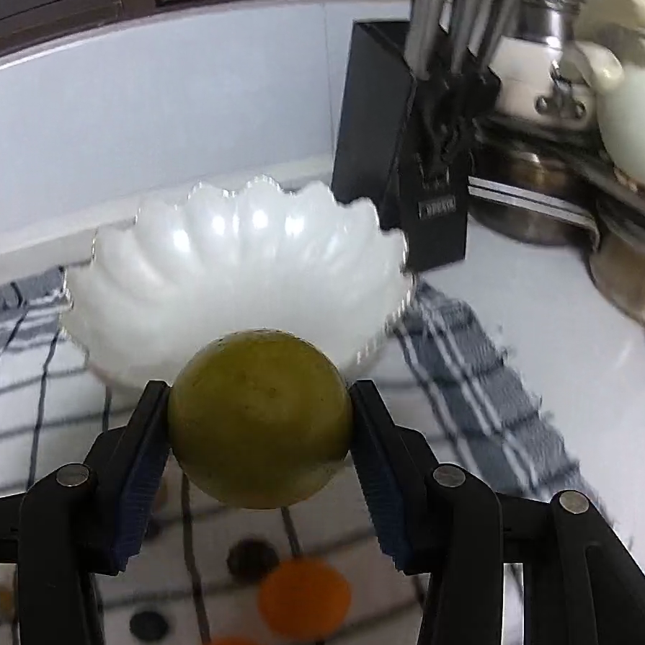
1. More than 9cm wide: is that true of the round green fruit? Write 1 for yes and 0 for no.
0
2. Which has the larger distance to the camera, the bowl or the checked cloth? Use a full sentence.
Of the bowl and the checked cloth, the one farther from the camera is the bowl.
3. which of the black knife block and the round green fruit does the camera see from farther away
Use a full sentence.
Looking at the black knife block and the round green fruit, the one further back is the black knife block.
